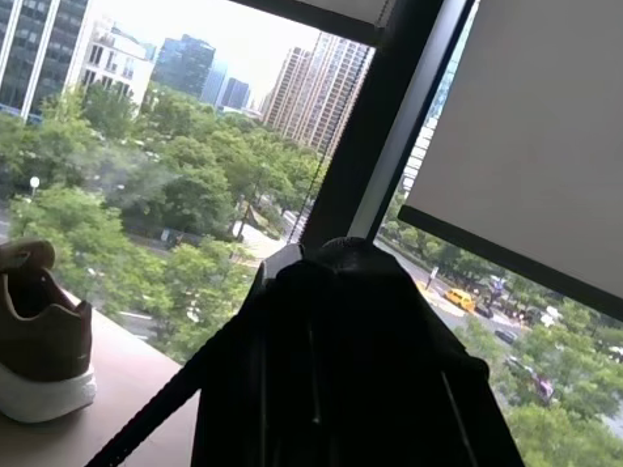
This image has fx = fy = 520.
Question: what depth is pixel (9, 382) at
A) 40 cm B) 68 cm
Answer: A)

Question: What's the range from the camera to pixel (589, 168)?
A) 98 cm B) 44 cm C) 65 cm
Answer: C)

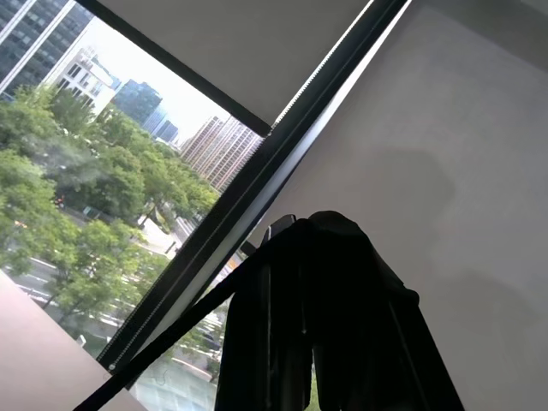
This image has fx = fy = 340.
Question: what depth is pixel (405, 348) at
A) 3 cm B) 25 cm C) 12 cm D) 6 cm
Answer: D)

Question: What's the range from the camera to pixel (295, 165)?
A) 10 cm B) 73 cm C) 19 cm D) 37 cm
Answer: B)

